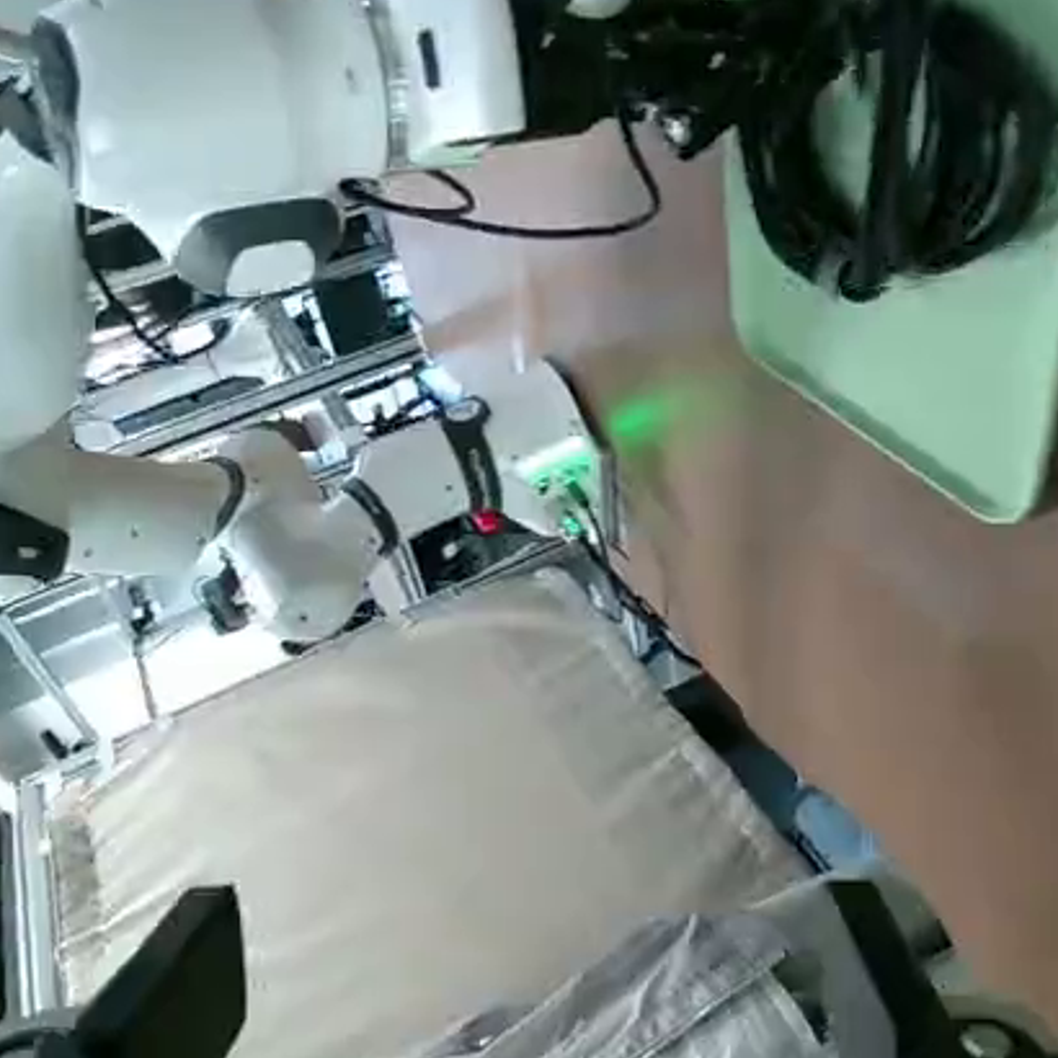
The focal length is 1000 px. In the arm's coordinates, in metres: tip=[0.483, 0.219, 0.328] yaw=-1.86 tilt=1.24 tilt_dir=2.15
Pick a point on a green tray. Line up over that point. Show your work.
Green tray: at (943, 367)
Going straight down, the gripper lands: right of the picture
Gap right in the picture: about -0.207 m
Gap up in the picture: about -0.211 m
Picture right, in the arm's axes = (cos(yaw), sin(yaw)) = (cos(-1.86), sin(-1.86)) = (-0.285, -0.958)
Picture up, in the arm's axes = (-sin(yaw), cos(yaw)) = (0.958, -0.285)
Move = gap right * picture right + gap up * picture up = -0.207 * (-0.285, -0.958) + (-0.211) * (0.958, -0.285) = (-0.143, 0.258) m
New position = tip + move = (0.483, 0.219) + (-0.143, 0.258) = (0.340, 0.477) m
Length of the move = sqrt((-0.143)^2 + 0.258^2) = 0.295 m
Lined up already (within 0.02 m)? 0.295 >= 0.02, so no
